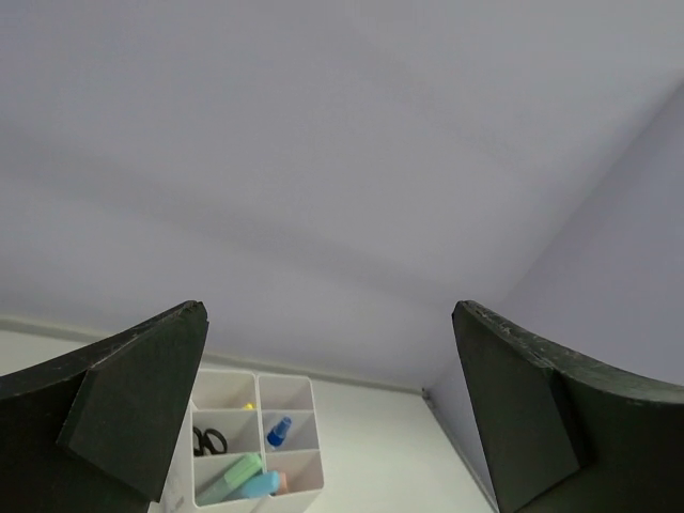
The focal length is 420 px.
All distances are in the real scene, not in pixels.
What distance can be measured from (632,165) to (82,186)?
99.9 cm

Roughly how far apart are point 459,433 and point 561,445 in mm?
1050

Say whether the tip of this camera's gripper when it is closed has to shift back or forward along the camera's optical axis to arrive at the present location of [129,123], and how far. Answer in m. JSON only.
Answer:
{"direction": "forward", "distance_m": 0.393}

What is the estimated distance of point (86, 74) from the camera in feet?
1.633

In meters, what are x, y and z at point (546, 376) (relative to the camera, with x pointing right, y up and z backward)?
(0.040, -0.023, -0.083)

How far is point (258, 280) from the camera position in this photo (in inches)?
29.46

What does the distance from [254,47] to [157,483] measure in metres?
0.554

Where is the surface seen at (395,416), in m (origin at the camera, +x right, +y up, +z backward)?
(0.114, -0.342, -0.930)

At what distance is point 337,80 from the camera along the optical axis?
603 millimetres

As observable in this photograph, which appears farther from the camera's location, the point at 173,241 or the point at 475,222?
the point at 475,222

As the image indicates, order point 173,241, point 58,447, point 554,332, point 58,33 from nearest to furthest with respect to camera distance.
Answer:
point 58,447
point 58,33
point 173,241
point 554,332

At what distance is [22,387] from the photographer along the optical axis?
0.073 meters

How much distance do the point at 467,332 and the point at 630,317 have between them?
0.831 metres

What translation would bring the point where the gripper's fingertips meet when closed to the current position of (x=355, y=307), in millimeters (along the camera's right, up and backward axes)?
(27, -76, -718)

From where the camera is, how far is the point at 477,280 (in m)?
0.954

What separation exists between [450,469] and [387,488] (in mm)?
208

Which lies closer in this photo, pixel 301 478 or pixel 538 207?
pixel 301 478

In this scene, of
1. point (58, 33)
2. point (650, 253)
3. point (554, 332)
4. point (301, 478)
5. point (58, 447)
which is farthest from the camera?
point (554, 332)

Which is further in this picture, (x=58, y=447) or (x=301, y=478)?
(x=301, y=478)

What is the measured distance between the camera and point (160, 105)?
1.780 ft

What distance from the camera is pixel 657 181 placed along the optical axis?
80.7cm

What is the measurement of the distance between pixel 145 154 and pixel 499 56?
56.2 cm

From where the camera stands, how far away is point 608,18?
698 mm

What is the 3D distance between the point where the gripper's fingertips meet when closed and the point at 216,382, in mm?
466

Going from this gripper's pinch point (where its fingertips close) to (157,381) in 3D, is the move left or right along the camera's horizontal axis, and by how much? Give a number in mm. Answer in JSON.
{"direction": "left", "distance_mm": 45}

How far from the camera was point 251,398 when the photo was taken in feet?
1.904

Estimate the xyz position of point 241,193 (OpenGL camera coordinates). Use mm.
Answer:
(-161, 106, -647)
